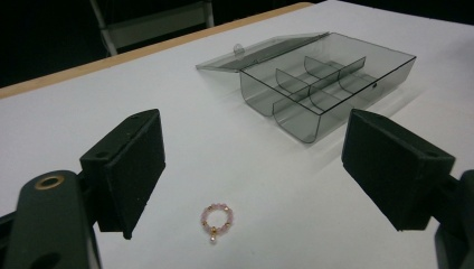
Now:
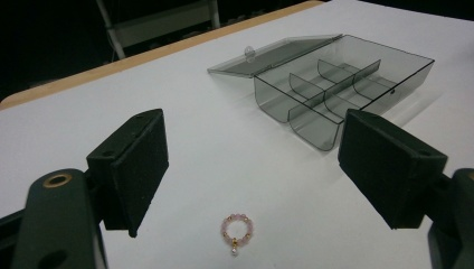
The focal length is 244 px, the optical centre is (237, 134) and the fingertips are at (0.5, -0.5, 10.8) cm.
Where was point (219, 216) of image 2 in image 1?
[200, 207]
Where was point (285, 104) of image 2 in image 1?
[271, 98]
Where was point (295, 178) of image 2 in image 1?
[278, 170]
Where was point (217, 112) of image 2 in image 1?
[204, 107]
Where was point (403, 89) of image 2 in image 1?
[385, 84]
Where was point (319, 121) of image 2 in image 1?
[304, 114]
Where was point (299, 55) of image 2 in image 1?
[285, 51]
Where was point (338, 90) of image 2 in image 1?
[323, 85]
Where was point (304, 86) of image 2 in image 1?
[291, 82]
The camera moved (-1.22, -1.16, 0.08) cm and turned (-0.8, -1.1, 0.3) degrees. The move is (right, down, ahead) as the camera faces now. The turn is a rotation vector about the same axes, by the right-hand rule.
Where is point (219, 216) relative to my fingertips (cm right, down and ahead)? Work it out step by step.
Match in image 1: (200, 207)
Lens distortion: small
Corrected for the turn = (200, 207) rotated by (0.8, 1.1, -0.3) degrees = (205, 203)
Disparity in x = 205 − 219 = -14 px
Pixels from centre = 205 − 237 = -32 px
Depth = (focal length × move right − pixels from centre × move ahead) ÷ disparity = (244 × (-1.22) − (-32) × 0.08) ÷ (-14) = (-297.68 − (-2.56)) ÷ (-14) = -295.12 ÷ (-14) = 21.1 cm
Right of the camera = (x − centre x) × depth ÷ focal length = (219 − 237) × 21.1 ÷ 244 = -1.6 cm
Down from the camera = (y − centre y) × depth ÷ focal length = (216 − 134) × 21.1 ÷ 244 = 7.1 cm
From the fingertips = (right, down, depth) − fingertips = (-1.6, 7.1, 21.1) − (0.5, -0.5, 10.8) = (-2.1, 7.6, 10.3) cm
Is that point where the fingertips would close? no
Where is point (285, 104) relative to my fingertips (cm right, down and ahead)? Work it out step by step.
Match in image 1: (271, 98)
Lens distortion: small
Corrected for the turn = (271, 98) rotated by (0.8, 1.1, -0.3) degrees = (276, 94)
Disparity in y = 94 − 104 = -10 px
Pixels from centre = 94 − 134 = -40 px
Depth = (focal length × move down − pixels from centre × move ahead) ÷ disparity = (244 × (-1.16) − (-40) × 0.08) ÷ (-10) = (-283.04 − (-3.2)) ÷ (-10) = -279.84 ÷ (-10) = 28.0 cm
Right of the camera = (x − centre x) × depth ÷ focal length = (285 − 237) × 28.0 ÷ 244 = 5.5 cm
Down from the camera = (y − centre y) × depth ÷ focal length = (104 − 134) × 28.0 ÷ 244 = -3.4 cm
From the fingertips = (right, down, depth) − fingertips = (5.5, -3.4, 28.0) − (0.5, -0.5, 10.8) = (5.0, -2.9, 17.2) cm
Is that point where the fingertips would close? no
